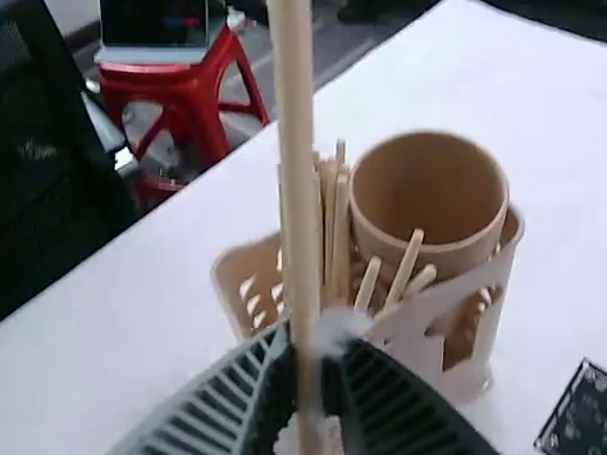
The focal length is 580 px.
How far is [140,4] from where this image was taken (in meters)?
1.284

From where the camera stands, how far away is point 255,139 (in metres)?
0.597

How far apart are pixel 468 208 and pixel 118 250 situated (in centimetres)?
33.6

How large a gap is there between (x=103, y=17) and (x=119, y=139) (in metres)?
0.632

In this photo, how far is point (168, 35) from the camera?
1.289m

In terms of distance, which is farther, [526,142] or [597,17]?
[597,17]

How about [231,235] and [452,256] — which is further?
[231,235]

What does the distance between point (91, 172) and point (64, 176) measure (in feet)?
0.104

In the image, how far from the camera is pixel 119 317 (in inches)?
18.79

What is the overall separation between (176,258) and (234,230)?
0.056 meters

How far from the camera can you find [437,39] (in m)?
0.660

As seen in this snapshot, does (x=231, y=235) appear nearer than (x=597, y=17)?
Yes

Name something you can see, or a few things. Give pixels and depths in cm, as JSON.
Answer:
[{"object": "pale wooden chopstick", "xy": [296, 110], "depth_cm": 11.2}, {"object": "cream perforated plastic basket", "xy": [254, 283], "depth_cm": 30.8}, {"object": "paper cup", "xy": [429, 192], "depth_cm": 31.7}]

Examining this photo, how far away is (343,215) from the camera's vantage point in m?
0.274

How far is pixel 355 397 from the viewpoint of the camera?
0.349 feet

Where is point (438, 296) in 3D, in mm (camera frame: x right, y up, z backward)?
(63, -32, -266)

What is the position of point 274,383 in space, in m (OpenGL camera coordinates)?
(-0.006, -0.030, -0.113)

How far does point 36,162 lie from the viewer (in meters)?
0.670
